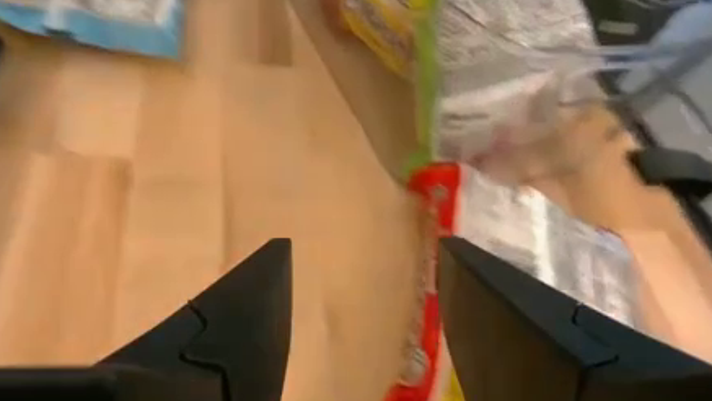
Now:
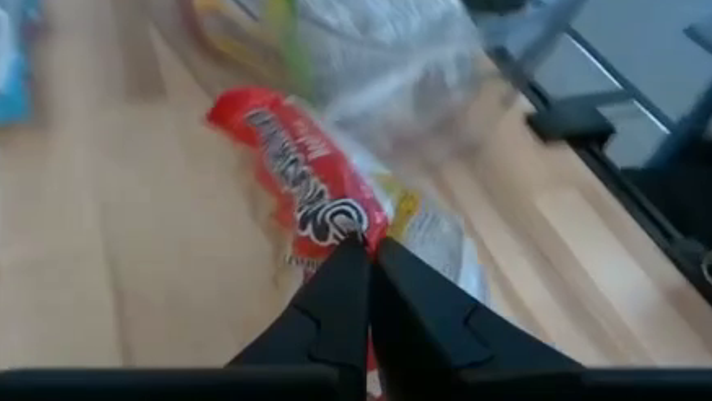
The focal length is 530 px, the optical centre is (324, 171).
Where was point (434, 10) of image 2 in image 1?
[564, 29]
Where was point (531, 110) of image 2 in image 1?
[635, 147]
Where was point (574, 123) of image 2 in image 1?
[677, 167]
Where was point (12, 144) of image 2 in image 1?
[157, 77]
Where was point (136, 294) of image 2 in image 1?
[242, 227]
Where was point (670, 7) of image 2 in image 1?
out of view
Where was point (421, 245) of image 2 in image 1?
moved
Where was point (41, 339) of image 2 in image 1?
[159, 244]
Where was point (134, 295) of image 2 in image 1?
[241, 228]
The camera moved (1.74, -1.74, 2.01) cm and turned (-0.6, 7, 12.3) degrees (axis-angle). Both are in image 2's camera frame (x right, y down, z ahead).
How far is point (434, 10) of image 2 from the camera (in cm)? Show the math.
In image 1: (564, 29)
Lens distortion: small
Without the rotation = (564, 29) rotated by (0.6, -7, -12.3) degrees = (457, -10)
Disparity in x = 457 - 434 = 23 px
Pixels from centre = 457 - 324 = 133 px
Depth = (focal length · move right - pixels from centre · move ahead) / disparity = (530 · 1.74 - 133 · 2.01) / 23 = (922.2 - 267.33) / 23 = 654.87 / 23 = 28.5 cm
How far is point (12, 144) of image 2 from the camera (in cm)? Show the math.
In image 1: (157, 77)
Lens distortion: small
Without the rotation = (157, 77) rotated by (0.6, -7, -12.3) degrees = (65, 113)
Disparity in x = 65 - 12 = 53 px
Pixels from centre = 65 - 324 = -259 px
Depth = (focal length · move right - pixels from centre · move ahead) / disparity = (530 · 1.74 - (-259) · 2.01) / 53 = (922.2 - (-520.59)) / 53 = 1442.79 / 53 = 27.2 cm
